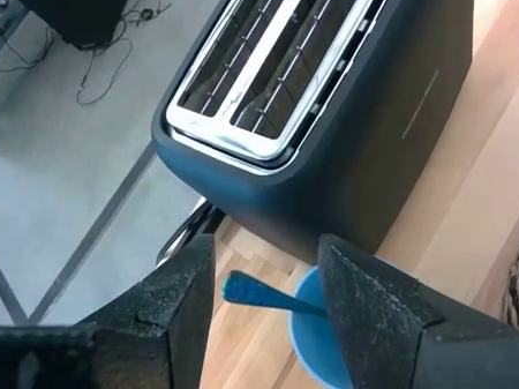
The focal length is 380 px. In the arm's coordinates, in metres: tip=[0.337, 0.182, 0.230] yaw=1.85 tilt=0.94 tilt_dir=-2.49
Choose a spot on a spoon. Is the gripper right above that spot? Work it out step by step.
Spoon: at (272, 297)
Where the gripper would land: (381, 336)
Error right in the image: about -0.043 m
Error up in the image: about 0.011 m
Image right, in the arm's axes = (cos(yaw), sin(yaw)) = (cos(1.85), sin(1.85)) = (-0.276, 0.961)
Image up, in the arm's axes = (-sin(yaw), cos(yaw)) = (-0.961, -0.276)
Move = error right * image right + error up * image up = -0.043 * (-0.276, 0.961) + 0.011 * (-0.961, -0.276) = (0.001, -0.044) m
New position = tip + move = (0.337, 0.182) + (0.001, -0.044) = (0.338, 0.138) m
Distance to move = sqrt(0.001^2 + (-0.044)^2) = 0.044 m
Lined up (within 0.02 m)? 0.044 >= 0.02, so no
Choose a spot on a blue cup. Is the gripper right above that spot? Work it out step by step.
Blue cup: at (324, 337)
Where the gripper would land: (381, 336)
Error right in the image: about -0.027 m
Error up in the image: about -0.007 m
Image right, in the arm's axes = (cos(yaw), sin(yaw)) = (cos(1.85), sin(1.85)) = (-0.276, 0.961)
Image up, in the arm's axes = (-sin(yaw), cos(yaw)) = (-0.961, -0.276)
Move = error right * image right + error up * image up = -0.027 * (-0.276, 0.961) + (-0.007) * (-0.961, -0.276) = (0.014, -0.024) m
New position = tip + move = (0.337, 0.182) + (0.014, -0.024) = (0.351, 0.158) m
Distance to move = sqrt(0.014^2 + (-0.024)^2) = 0.028 m
Lined up (within 0.02 m)? 0.028 >= 0.02, so no
